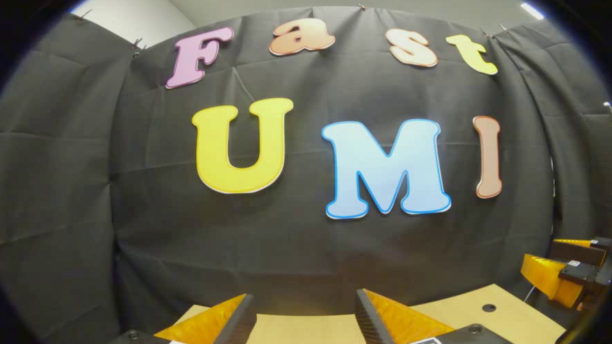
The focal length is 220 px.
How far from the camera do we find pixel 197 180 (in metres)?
0.723

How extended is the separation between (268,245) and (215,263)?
8.34 inches

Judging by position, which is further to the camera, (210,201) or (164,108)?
(164,108)

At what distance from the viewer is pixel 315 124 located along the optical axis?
2.502 ft

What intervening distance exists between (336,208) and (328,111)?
0.401m

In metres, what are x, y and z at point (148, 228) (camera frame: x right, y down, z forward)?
(-0.642, 0.242, 0.699)

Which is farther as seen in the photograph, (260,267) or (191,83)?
(191,83)

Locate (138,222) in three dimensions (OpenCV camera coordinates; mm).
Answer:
(-711, 219, 710)

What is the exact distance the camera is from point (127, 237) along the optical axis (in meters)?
0.697

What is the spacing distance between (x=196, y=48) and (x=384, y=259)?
1556mm

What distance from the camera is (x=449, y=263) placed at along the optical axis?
0.592m

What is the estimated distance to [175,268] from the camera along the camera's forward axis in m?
0.656

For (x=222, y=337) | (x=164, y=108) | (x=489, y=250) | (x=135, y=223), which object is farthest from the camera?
(x=164, y=108)

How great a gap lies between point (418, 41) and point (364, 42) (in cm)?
29.7

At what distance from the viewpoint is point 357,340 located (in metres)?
0.439

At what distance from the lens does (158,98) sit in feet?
2.951

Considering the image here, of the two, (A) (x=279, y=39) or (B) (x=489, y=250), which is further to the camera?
(A) (x=279, y=39)

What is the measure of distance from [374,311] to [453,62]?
1.179 metres

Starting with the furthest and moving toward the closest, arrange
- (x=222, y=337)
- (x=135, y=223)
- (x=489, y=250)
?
1. (x=135, y=223)
2. (x=489, y=250)
3. (x=222, y=337)

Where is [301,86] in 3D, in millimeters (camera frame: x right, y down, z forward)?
(-19, -399, 839)

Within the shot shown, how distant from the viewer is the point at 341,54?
0.864 meters

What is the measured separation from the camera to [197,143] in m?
0.775

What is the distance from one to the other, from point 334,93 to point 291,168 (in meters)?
0.382
